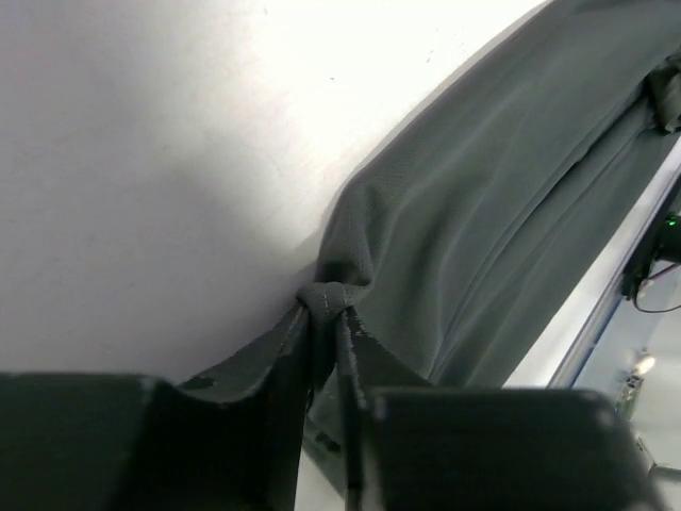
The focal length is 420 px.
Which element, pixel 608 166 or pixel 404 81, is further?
pixel 608 166

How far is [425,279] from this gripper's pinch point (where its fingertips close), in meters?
0.057

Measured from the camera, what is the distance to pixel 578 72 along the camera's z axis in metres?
0.227

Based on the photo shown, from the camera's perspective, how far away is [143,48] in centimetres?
9.2

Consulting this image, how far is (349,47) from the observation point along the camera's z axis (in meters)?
0.130

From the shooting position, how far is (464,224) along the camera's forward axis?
193 mm

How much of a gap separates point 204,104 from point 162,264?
4.3 cm

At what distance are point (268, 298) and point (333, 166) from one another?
0.160ft

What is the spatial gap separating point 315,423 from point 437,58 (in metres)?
0.147

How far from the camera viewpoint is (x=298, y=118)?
0.411 ft

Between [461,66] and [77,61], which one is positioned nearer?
[77,61]

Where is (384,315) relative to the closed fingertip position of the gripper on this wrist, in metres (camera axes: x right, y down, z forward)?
(0.026, 0.007, 0.030)

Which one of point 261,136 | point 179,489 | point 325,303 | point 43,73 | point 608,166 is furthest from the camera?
point 608,166

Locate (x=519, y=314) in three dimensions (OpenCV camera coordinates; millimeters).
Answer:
(127, 40, 292)

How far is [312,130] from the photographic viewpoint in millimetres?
129

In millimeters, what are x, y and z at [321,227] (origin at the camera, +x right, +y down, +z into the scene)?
(-6, -11, 145)

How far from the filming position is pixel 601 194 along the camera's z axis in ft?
1.085

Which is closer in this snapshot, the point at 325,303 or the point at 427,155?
the point at 325,303

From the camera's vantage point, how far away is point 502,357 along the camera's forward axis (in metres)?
0.292

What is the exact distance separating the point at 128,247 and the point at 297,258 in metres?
0.054

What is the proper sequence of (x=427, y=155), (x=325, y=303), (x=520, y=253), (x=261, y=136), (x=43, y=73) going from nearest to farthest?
(x=43, y=73) → (x=261, y=136) → (x=325, y=303) → (x=427, y=155) → (x=520, y=253)

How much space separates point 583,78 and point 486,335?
159 millimetres

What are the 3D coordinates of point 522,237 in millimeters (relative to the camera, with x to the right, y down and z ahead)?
(111, -12, 249)

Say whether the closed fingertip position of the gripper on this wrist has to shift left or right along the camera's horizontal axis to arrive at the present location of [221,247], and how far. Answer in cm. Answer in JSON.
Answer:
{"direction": "left", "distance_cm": 2.8}

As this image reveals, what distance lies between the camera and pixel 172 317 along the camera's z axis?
11.7 centimetres

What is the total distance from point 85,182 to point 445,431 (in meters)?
0.093

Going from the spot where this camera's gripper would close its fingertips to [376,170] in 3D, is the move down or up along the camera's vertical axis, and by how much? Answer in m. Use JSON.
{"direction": "up", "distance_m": 0.049}
